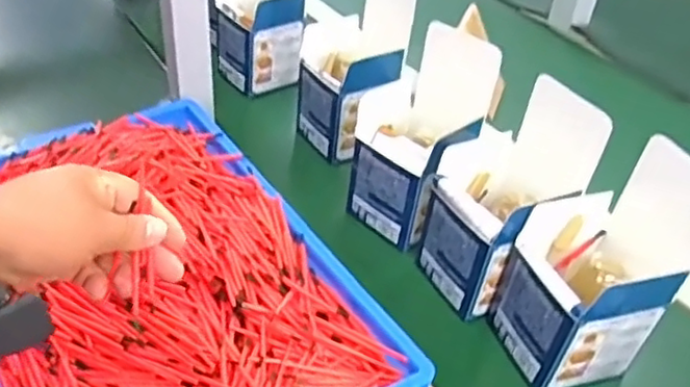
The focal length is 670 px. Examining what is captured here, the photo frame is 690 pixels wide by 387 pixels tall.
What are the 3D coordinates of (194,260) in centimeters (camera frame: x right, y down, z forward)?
(-12.4, 5.5, 53.1)

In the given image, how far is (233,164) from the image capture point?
65.1 cm

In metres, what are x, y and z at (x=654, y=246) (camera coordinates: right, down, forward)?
(0.223, 0.040, 0.517)

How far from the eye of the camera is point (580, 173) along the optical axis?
1.803 feet

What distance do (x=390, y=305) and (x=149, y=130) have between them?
297mm

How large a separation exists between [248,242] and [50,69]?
62.0cm

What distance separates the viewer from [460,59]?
2.062ft

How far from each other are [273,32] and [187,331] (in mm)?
447

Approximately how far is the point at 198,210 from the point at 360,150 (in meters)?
0.168

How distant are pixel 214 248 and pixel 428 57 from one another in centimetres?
26.9

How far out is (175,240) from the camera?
45.4 centimetres

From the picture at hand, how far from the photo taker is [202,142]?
26.34 inches

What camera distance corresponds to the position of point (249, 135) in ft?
2.638

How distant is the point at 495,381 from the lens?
599mm

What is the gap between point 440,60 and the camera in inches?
25.17

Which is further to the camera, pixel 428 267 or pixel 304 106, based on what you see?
pixel 304 106

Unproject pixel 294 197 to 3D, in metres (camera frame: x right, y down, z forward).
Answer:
(-0.060, 0.005, 0.754)

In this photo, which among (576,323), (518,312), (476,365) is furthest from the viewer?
(476,365)

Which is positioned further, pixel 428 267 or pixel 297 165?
pixel 297 165

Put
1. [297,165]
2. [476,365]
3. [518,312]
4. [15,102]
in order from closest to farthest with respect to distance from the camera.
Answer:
[518,312]
[476,365]
[297,165]
[15,102]

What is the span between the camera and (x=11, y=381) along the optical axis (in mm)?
452

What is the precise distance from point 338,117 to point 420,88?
0.101 metres
